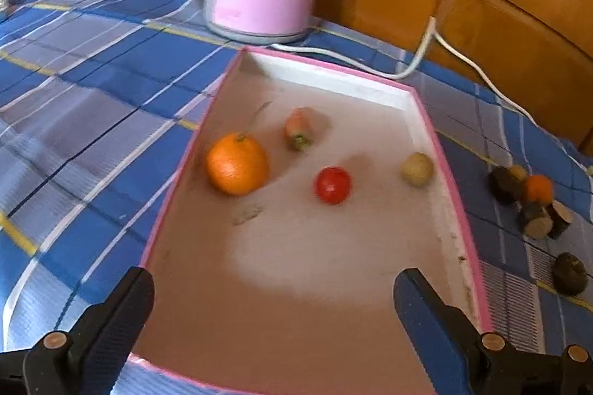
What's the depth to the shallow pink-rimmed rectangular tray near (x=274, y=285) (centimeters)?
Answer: 17.5 cm
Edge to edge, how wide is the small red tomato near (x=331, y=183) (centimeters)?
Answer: 2.3 cm
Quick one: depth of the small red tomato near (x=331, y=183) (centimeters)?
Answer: 21.0 cm
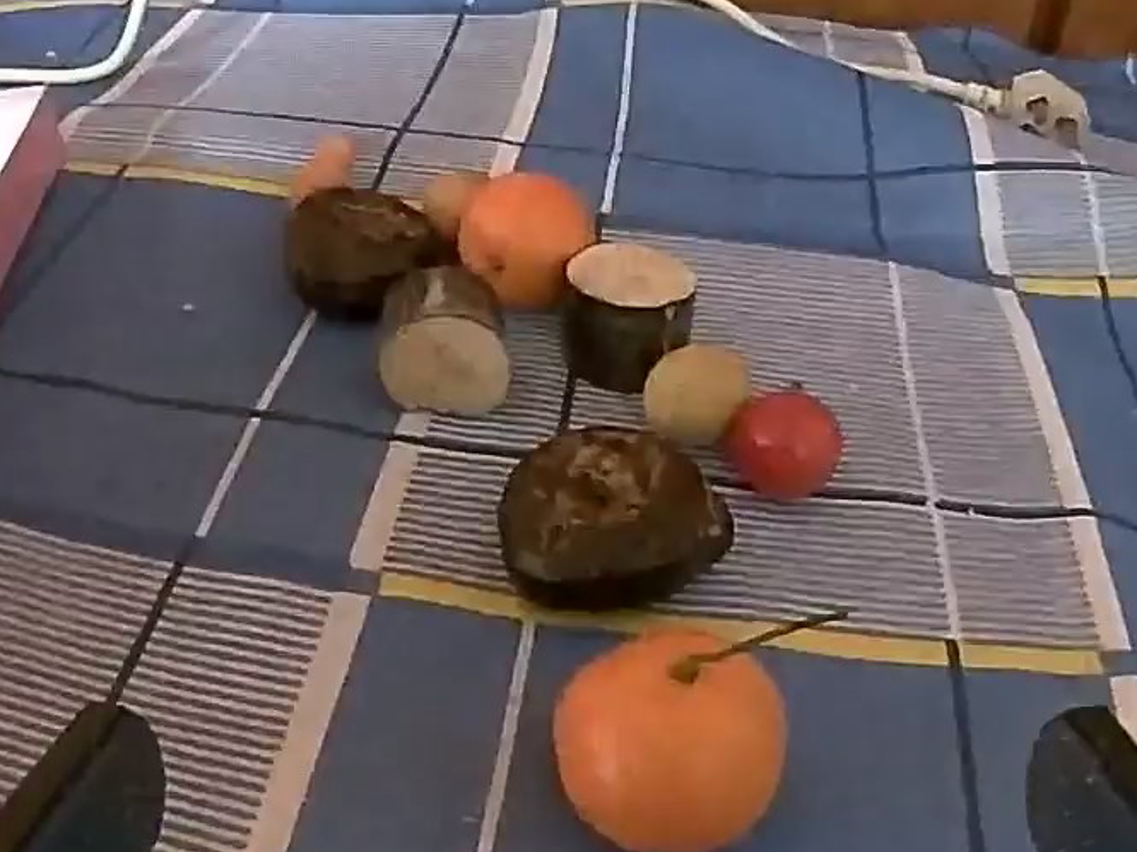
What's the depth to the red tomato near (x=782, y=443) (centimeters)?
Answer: 23.3 cm
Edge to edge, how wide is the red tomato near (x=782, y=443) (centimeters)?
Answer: 2.6 cm
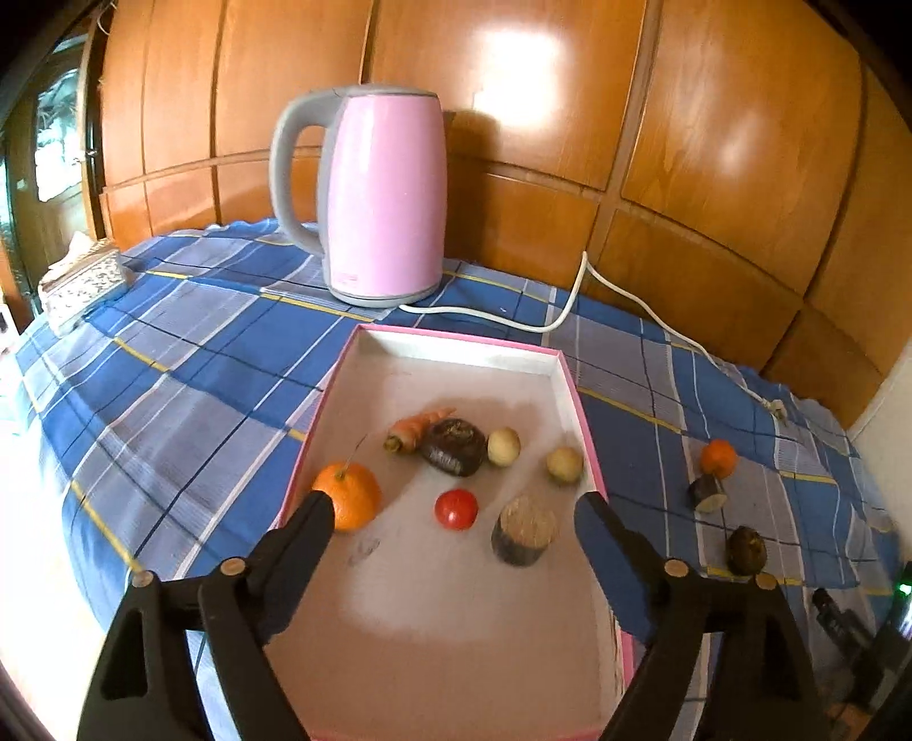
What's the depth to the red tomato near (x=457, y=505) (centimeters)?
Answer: 18.7 cm
